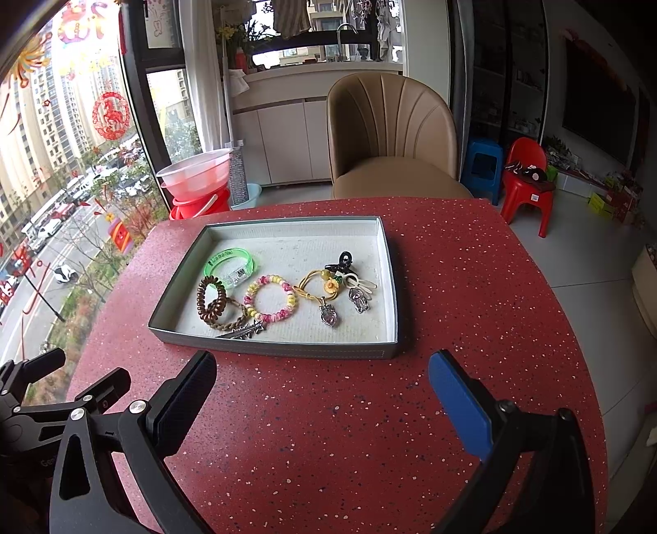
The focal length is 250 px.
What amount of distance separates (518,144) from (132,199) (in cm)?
226.7

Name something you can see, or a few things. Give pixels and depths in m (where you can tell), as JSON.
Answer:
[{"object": "green bangle", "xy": [230, 259]}, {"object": "brown coil hair tie", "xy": [212, 304]}, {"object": "yellow flower hair tie", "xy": [329, 286]}, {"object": "tan chair", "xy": [390, 132], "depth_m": 0.909}, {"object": "shallow grey tray", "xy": [283, 349], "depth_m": 0.243}, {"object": "dark hair clip", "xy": [242, 331], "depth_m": 0.275}]

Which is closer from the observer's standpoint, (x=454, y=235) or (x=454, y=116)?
(x=454, y=235)

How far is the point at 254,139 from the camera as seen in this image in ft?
4.638

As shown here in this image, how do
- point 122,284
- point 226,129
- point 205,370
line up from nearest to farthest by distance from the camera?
point 205,370 < point 122,284 < point 226,129

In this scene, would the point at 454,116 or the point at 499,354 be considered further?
the point at 454,116

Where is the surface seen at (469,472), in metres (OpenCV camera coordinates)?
(0.136, 0.177, 0.151)

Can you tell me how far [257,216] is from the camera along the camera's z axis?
1.528 feet

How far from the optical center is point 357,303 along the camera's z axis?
0.295 meters

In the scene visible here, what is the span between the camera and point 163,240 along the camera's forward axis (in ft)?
1.479

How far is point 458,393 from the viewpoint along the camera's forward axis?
0.077 meters

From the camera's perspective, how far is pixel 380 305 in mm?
293

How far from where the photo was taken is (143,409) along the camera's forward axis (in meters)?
0.061

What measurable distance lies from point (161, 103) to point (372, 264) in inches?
58.65

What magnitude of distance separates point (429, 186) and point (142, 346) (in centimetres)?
88.1

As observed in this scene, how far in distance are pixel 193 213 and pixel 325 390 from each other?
1111mm

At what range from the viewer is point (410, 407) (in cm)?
20.9

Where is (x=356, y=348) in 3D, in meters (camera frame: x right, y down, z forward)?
(0.032, 0.063, 0.229)
